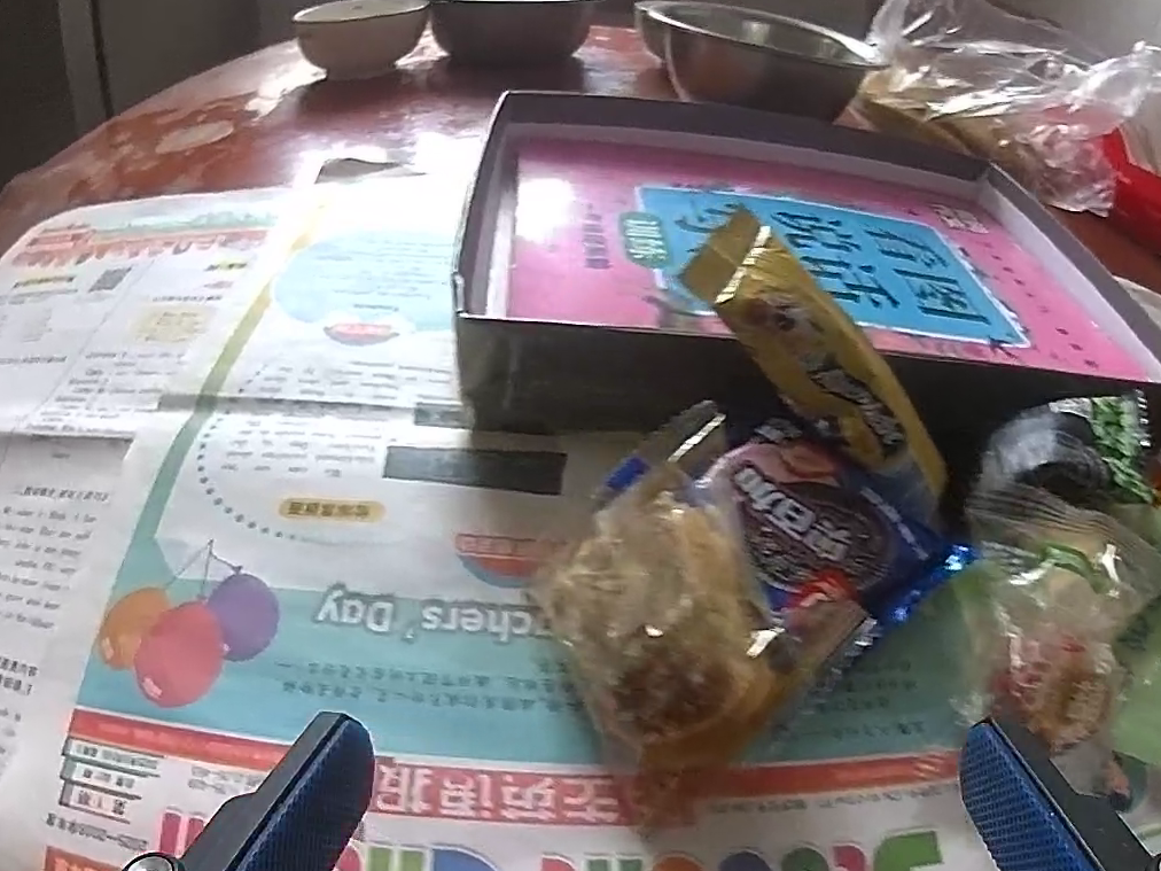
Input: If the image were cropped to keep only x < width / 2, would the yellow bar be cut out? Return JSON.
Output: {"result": "yes"}
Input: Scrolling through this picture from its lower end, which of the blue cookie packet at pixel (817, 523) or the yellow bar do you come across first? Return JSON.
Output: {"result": "the blue cookie packet"}
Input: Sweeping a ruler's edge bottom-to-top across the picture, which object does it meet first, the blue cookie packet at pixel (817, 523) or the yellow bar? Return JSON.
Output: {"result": "the blue cookie packet"}
